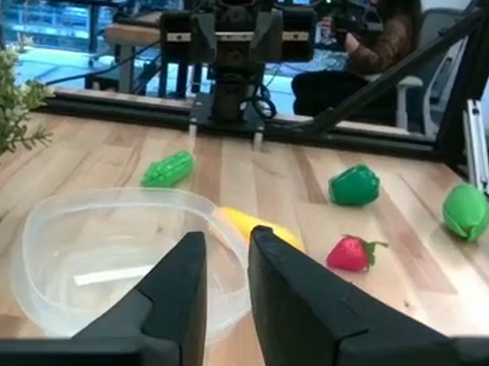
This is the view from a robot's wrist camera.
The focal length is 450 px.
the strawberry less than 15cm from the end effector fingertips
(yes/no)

No.

